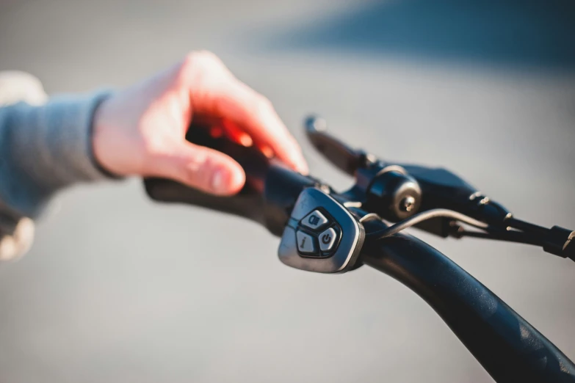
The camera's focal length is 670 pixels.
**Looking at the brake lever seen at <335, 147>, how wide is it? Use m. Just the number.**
0.016

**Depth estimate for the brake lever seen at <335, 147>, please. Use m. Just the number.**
0.465

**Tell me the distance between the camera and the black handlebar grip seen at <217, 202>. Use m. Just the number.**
0.457

